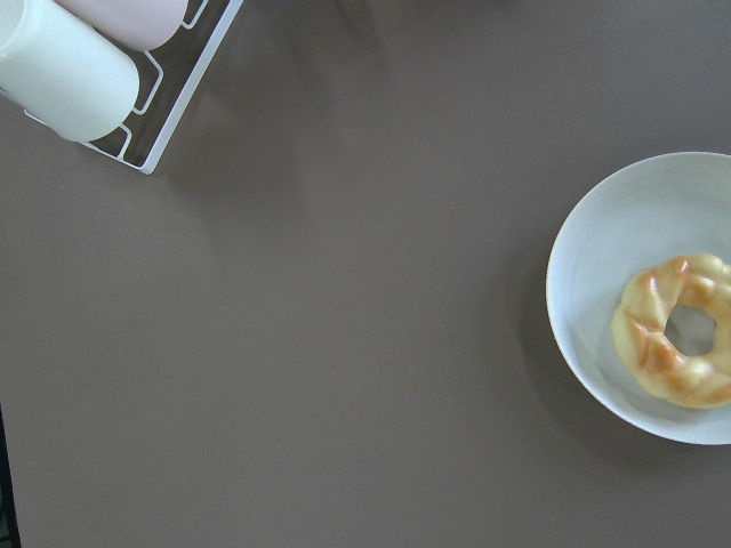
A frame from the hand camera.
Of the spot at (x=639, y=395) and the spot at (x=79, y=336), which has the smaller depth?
In this photo, of the spot at (x=639, y=395) and the spot at (x=79, y=336), the one closer to the camera is the spot at (x=639, y=395).
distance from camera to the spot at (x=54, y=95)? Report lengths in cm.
The spot at (x=54, y=95) lies at roughly 33.0 cm from the camera.
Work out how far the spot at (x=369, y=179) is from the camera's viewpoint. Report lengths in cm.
The distance from the camera to the spot at (x=369, y=179) is 42.0 cm.
